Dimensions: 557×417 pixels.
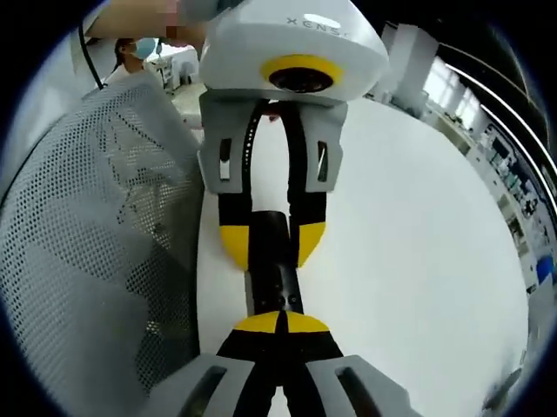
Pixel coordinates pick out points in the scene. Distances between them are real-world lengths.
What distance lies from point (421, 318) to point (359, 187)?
0.201 meters

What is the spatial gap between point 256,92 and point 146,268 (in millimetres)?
164

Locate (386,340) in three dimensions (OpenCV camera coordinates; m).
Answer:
(0.111, 0.125, 0.135)

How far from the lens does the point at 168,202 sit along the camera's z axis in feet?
0.571

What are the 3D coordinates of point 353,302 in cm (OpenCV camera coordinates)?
(7.3, 8.1, 15.7)

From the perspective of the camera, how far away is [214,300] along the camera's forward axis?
0.481 ft

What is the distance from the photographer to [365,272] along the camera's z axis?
0.176 m

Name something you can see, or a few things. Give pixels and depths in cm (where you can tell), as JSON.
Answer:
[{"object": "person", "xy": [130, 51]}, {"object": "remote", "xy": [277, 280], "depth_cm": 14.6}]

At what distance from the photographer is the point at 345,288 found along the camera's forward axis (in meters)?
0.165

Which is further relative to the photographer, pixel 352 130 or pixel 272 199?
pixel 352 130

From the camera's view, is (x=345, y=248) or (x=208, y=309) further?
(x=345, y=248)

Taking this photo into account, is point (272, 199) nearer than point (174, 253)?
No

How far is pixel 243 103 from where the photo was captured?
0.092 m

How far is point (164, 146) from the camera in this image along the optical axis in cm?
17.3

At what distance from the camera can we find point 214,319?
13.7 centimetres

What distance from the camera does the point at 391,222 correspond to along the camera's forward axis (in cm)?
21.7

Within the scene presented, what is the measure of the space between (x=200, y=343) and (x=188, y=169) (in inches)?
7.86

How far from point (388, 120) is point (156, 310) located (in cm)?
70.5
